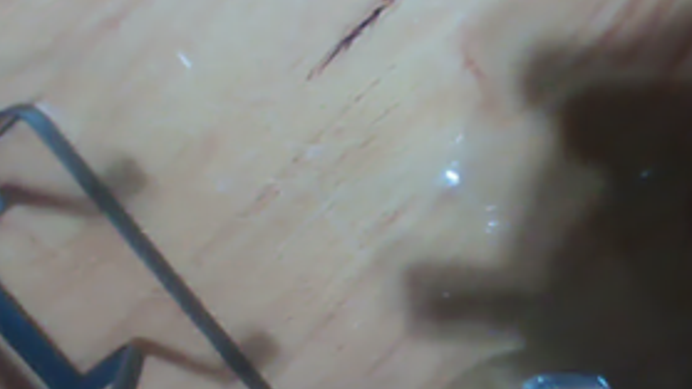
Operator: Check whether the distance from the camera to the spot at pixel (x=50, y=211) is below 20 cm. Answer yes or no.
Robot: No.
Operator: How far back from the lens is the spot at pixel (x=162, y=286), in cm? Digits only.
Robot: 43.2
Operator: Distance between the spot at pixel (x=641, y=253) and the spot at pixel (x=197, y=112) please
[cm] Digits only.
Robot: 17.4
